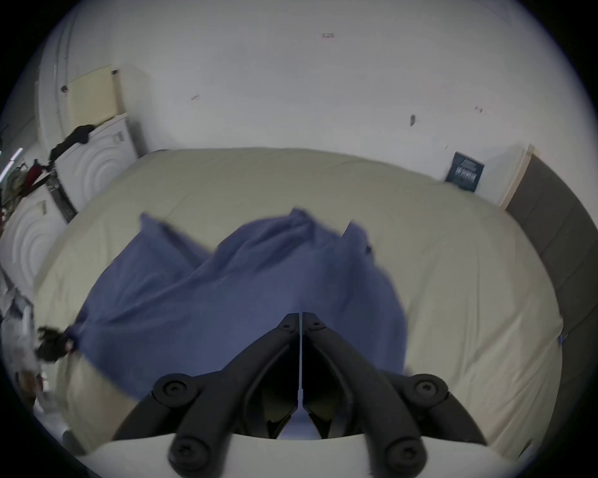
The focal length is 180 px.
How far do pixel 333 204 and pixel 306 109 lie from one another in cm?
46.8

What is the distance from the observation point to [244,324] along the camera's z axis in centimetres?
21.2

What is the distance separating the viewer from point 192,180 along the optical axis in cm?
49.4

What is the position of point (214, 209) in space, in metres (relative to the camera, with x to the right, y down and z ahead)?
(-0.195, -0.069, 0.387)

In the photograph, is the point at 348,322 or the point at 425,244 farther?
the point at 425,244

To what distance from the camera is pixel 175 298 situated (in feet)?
0.746

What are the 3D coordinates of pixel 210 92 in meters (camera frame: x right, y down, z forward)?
(-0.413, -0.685, 0.598)

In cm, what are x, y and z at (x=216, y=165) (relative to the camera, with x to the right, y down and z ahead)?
(-29.2, -26.0, 56.4)

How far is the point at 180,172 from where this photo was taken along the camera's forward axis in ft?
1.800

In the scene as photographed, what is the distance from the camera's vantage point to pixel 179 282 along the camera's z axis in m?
0.245

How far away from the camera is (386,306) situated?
8.98 inches

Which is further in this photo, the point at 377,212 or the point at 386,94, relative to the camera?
the point at 386,94

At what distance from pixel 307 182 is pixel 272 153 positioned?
0.842ft

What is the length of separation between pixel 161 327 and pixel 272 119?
781 millimetres

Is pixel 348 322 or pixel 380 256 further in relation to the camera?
pixel 380 256

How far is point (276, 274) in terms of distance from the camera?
0.259 m

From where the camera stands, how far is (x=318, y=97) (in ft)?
1.780

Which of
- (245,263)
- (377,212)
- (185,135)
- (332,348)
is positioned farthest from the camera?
(185,135)

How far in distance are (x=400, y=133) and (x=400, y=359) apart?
0.712 metres

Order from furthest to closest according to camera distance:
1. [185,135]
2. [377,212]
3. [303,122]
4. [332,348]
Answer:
[185,135], [303,122], [377,212], [332,348]

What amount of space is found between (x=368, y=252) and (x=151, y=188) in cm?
68.8

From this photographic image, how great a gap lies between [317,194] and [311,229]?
0.133 m

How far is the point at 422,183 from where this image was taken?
0.492 m
